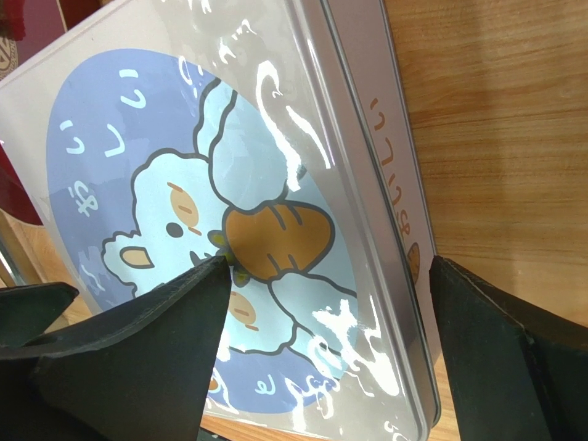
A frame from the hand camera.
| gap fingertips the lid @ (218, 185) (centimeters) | 4.9 |
